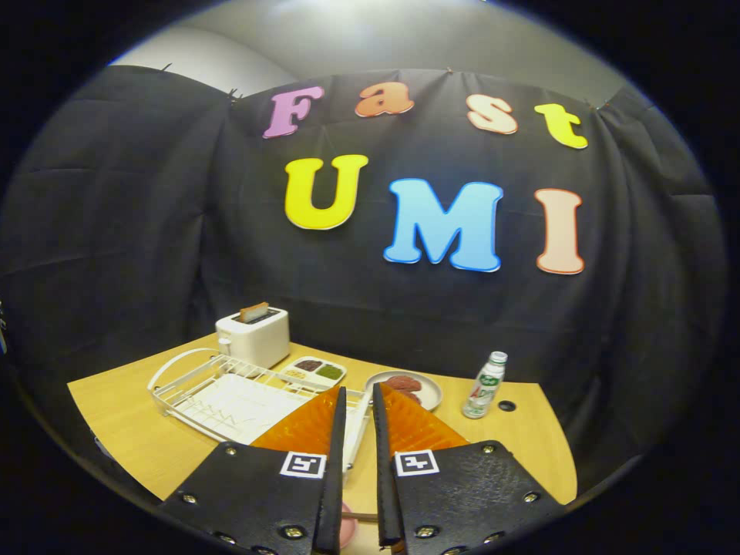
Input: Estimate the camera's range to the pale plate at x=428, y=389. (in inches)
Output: roughly 24.0 inches
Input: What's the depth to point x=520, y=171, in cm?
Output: roughly 63.8 centimetres
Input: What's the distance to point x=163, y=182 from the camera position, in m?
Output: roughly 0.716 metres
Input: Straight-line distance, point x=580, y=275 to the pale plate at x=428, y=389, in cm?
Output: roughly 61.8 centimetres
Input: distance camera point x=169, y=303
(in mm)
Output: roughly 860 millimetres
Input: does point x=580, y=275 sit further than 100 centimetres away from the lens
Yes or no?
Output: no
